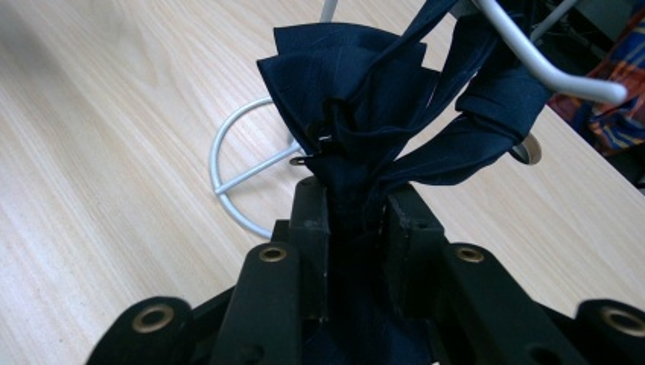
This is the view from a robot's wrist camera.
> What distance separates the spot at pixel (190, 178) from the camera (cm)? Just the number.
25.7
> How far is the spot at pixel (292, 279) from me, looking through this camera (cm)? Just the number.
6.4
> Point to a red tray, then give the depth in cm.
red tray not found
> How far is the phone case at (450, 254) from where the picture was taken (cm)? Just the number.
not in this picture
